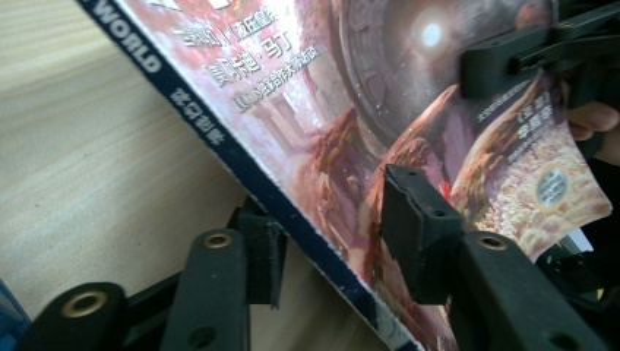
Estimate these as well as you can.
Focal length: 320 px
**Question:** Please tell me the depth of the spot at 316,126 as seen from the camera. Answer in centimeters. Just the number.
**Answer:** 11.3

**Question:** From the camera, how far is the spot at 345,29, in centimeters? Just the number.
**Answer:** 12.1

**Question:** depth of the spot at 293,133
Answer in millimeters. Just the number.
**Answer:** 104

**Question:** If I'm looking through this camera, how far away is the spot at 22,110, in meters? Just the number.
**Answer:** 0.145

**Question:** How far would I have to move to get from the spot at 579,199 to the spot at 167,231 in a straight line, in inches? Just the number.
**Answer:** 8.7

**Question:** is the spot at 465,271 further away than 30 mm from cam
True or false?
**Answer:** True.

